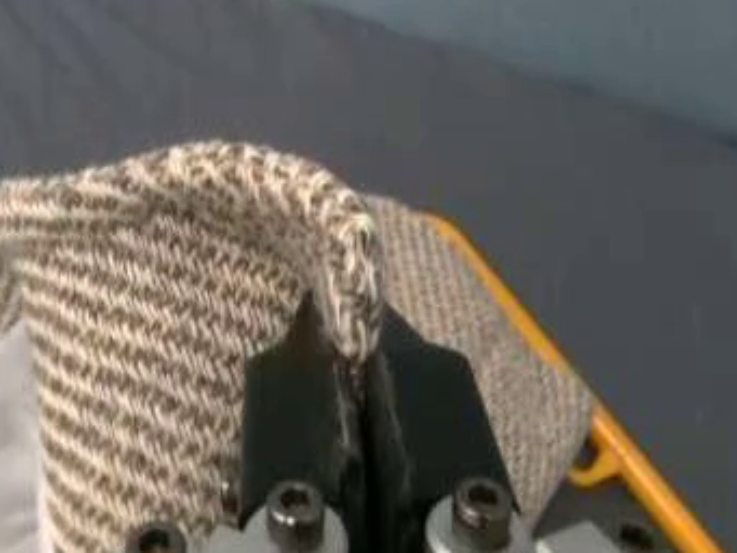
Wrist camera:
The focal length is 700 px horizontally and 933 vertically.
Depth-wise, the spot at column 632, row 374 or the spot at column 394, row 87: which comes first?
spot at column 632, row 374
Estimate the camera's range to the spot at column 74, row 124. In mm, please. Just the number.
388
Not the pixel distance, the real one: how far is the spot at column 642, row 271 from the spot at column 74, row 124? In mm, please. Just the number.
308
